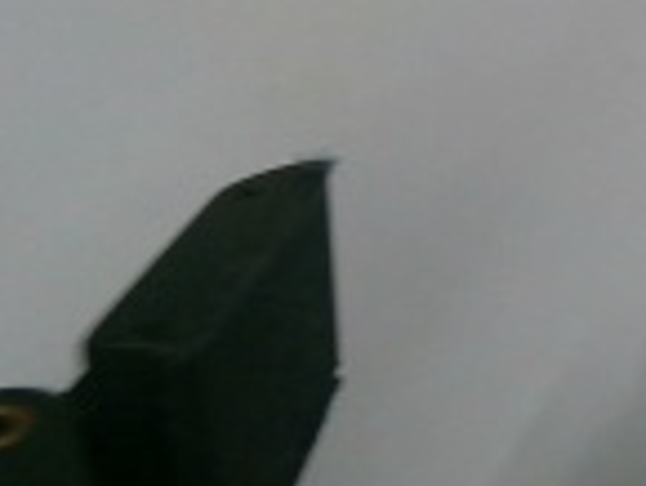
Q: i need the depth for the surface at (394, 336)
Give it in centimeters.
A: ~15.8 centimeters
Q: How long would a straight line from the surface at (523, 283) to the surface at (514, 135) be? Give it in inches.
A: ~1.2 inches
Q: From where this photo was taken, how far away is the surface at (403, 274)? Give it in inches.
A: ~6.4 inches
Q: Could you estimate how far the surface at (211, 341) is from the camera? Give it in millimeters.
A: ~72 millimeters
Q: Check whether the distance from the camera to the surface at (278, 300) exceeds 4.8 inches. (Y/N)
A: N
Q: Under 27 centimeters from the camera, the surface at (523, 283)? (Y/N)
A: Y
